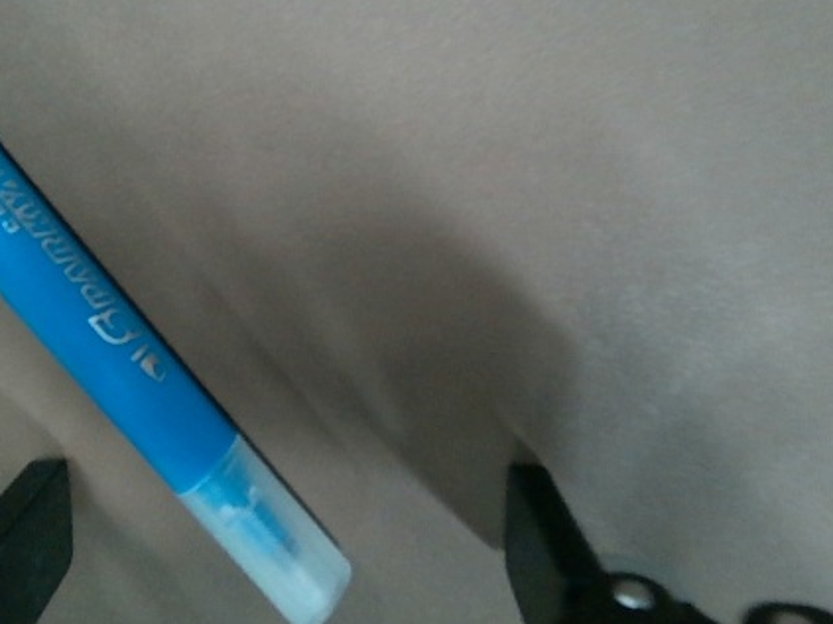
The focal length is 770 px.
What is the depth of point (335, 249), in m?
0.134
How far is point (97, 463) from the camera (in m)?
0.144
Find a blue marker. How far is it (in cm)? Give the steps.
Position in the image: (67, 310)
Endpoints: (40, 340), (111, 277)
Size in pixels = √((111 - 40)² + (340 - 277)²) = 95 px
Real size ≈ 1.5 cm
Distance = focal length · real size / size in pixels = 770 · 1.5 / 95 = 12.2 cm
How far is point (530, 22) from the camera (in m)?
0.124
